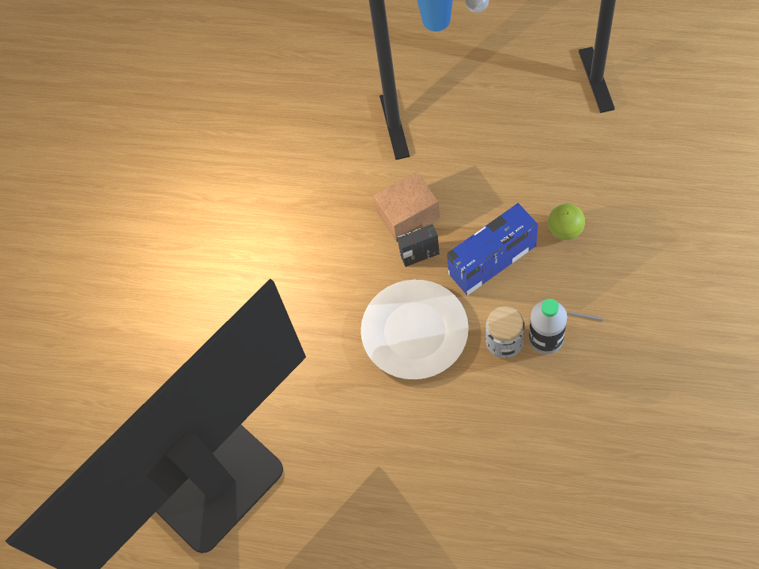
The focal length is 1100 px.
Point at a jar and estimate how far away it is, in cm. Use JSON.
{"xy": [504, 332], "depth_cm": 198.9}
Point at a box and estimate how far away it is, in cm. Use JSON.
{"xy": [492, 249], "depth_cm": 206.3}
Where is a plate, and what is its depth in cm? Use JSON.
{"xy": [414, 329], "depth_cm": 210.9}
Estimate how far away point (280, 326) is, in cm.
180.0
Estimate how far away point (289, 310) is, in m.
2.154
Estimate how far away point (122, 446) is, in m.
1.627
